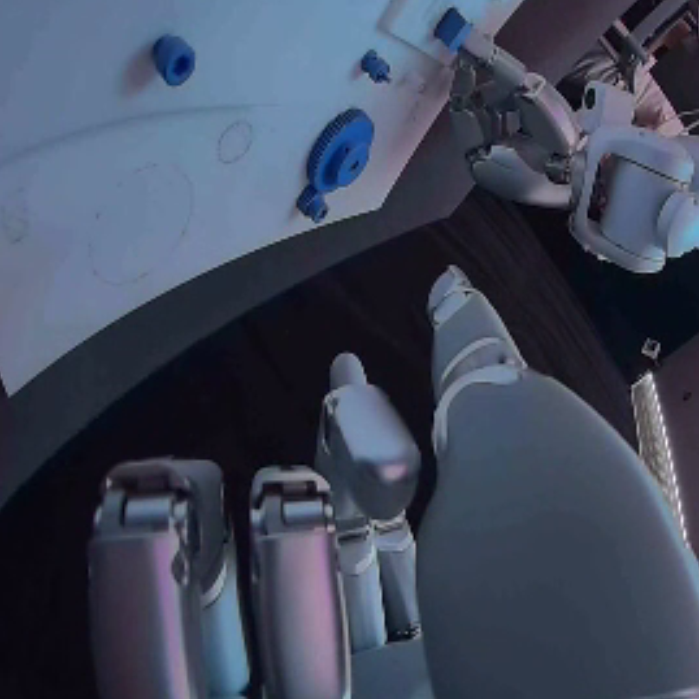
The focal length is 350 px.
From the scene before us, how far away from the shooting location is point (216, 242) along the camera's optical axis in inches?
9.78

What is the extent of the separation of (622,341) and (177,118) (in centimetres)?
343.9

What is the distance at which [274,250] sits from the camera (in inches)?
13.55

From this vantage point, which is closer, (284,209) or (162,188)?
(162,188)

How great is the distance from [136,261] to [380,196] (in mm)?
295

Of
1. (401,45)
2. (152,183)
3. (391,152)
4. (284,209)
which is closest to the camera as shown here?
(152,183)

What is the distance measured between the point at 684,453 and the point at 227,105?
3.052 meters

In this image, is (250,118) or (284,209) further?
(284,209)

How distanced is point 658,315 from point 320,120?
337.4cm

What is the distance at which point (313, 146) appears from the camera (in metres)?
0.254

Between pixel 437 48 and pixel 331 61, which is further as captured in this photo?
pixel 437 48

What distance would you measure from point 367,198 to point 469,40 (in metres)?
0.185

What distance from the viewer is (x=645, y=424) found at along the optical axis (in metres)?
2.228

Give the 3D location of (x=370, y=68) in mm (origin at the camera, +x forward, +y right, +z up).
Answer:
(218, 6, 153)

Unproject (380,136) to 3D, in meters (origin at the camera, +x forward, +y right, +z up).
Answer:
(0.315, 0.022, 0.161)

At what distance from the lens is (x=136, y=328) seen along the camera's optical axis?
0.793 ft

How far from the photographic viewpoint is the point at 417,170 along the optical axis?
0.465 m

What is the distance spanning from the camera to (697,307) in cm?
206.1

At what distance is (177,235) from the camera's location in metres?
0.212

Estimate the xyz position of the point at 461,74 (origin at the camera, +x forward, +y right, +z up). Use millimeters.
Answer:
(280, 87, 205)

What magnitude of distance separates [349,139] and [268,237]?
9.1 centimetres

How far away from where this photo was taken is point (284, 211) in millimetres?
288

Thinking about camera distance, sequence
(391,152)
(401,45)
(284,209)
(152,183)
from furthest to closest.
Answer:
(391,152)
(284,209)
(401,45)
(152,183)
